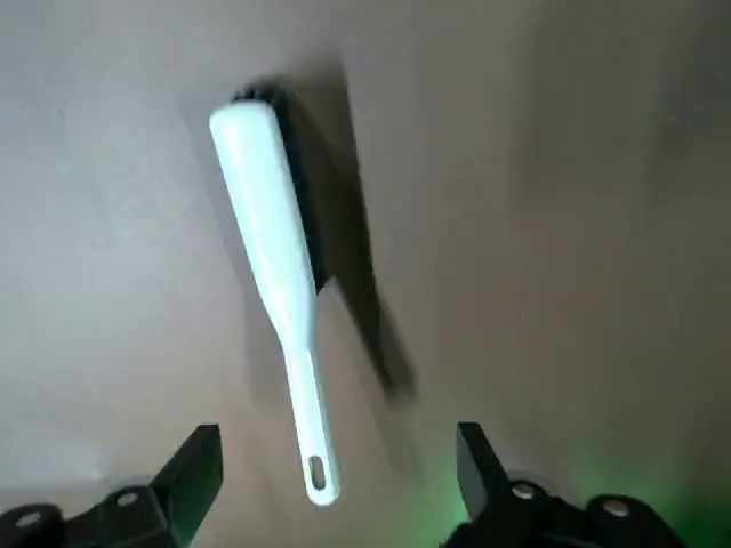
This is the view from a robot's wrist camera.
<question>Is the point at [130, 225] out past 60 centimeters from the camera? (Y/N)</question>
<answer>N.</answer>
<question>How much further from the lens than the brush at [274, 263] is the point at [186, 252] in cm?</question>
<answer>6.6 centimeters.</answer>
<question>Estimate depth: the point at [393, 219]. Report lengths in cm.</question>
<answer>32.0 centimeters.</answer>
